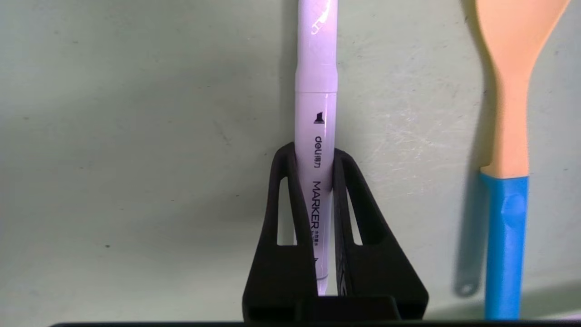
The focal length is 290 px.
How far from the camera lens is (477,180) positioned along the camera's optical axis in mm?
129

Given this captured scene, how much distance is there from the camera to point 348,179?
0.445ft

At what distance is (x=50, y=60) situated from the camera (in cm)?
10.7

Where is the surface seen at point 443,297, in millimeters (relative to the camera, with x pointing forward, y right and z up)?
(149, 79, -68)

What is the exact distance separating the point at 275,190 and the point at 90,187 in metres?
0.079

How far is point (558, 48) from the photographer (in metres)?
0.112

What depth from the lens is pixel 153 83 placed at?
11.1 centimetres

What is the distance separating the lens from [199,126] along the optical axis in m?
0.117

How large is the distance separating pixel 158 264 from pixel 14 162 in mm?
72

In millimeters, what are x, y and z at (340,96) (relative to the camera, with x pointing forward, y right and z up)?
(115, 20, 27)

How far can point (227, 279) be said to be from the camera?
14.1 cm

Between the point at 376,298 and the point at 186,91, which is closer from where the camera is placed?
the point at 376,298

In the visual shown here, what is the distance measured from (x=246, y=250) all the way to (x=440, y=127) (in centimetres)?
10.1

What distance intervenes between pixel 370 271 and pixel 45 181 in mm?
135

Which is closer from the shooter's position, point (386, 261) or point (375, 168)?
point (386, 261)

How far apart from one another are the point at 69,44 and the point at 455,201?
16.9 cm

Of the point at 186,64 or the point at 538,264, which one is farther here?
the point at 538,264

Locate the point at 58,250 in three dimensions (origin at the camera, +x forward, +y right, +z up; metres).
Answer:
(0.133, -0.107, -0.039)

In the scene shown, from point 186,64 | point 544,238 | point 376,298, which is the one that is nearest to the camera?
point 376,298

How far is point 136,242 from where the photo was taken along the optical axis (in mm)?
133

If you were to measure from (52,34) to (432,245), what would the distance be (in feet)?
0.587

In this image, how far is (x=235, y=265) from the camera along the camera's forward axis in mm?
138

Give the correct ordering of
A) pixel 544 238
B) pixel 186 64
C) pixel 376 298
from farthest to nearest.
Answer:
pixel 544 238 → pixel 186 64 → pixel 376 298
